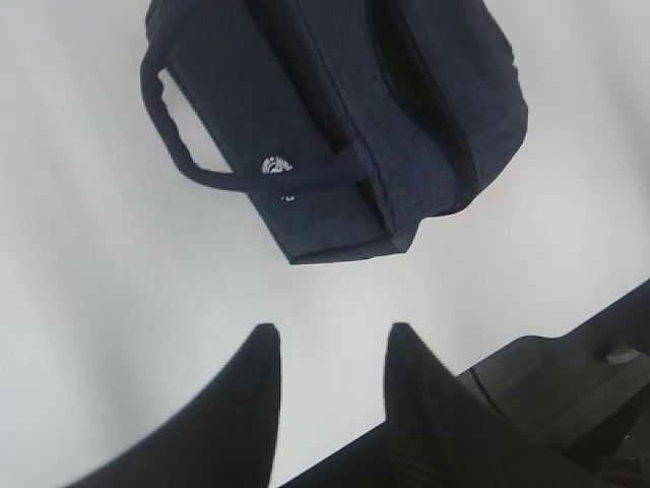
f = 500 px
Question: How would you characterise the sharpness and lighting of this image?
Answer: The image is somewhat soft and low in detail, with fairly even lighting across the pale surface.

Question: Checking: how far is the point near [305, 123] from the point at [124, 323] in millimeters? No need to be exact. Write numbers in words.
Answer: Two hundred six millimetres.

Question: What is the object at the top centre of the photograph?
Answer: It is a dark navy fabric item that resembles a bag, with a padded strap or handle and a small white logo.

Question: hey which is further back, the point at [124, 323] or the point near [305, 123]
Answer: The point at [124, 323].

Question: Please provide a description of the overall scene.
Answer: The photograph shows a dark navy fabric item with a looped strap lying on a plain, pale surface. Two dark gripper fingers extend into view from the bottom edge. Additional dark objects or a dark area can be seen beyond the edge of the surface in the lower right corner.

